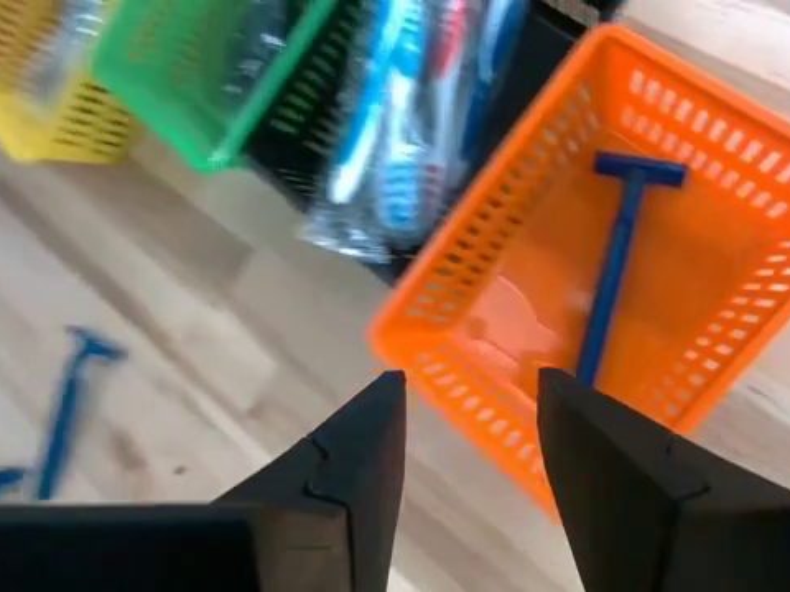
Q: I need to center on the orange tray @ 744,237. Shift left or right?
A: right
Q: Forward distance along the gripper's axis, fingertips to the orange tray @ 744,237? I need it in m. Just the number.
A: 0.121
